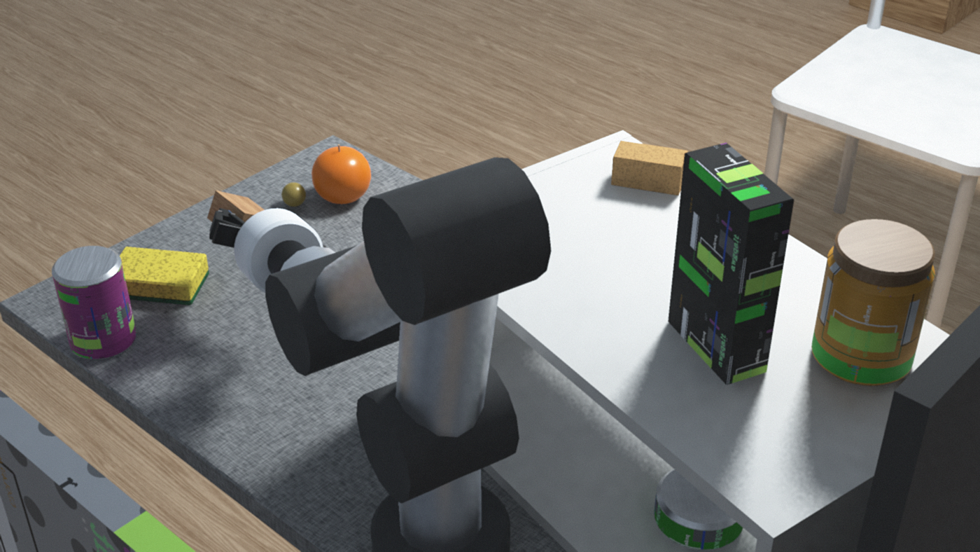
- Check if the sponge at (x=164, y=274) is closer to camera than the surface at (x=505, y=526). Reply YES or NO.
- NO.
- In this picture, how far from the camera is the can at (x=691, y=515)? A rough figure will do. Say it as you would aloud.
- Four feet.
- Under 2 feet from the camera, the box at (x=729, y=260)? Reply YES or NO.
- NO.
